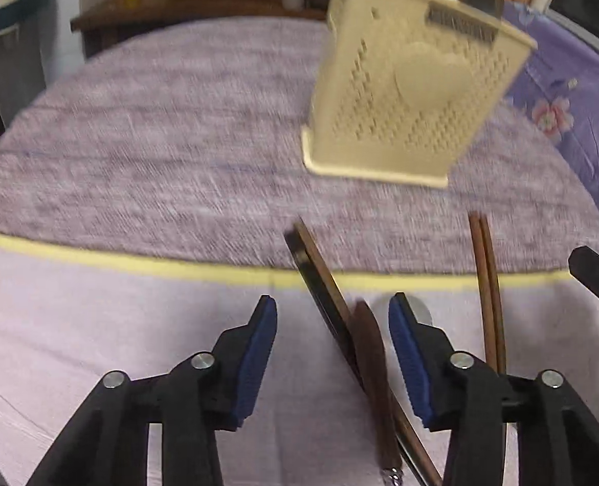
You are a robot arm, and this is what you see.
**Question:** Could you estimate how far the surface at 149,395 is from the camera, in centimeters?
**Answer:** The camera sees the surface at 149,395 at a depth of 7.4 cm.

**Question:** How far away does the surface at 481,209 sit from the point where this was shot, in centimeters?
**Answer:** The surface at 481,209 lies at roughly 25.1 cm from the camera.

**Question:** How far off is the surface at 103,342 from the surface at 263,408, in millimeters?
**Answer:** The distance separating the surface at 263,408 and the surface at 103,342 is roughly 94 mm.

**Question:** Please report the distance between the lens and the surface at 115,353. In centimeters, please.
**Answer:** Seen from the camera, the surface at 115,353 lies at a depth of 14.2 cm.

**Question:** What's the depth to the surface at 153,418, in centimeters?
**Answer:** In camera coordinates, the surface at 153,418 has a depth of 7.1 cm.

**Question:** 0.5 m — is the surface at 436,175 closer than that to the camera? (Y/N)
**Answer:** Y.

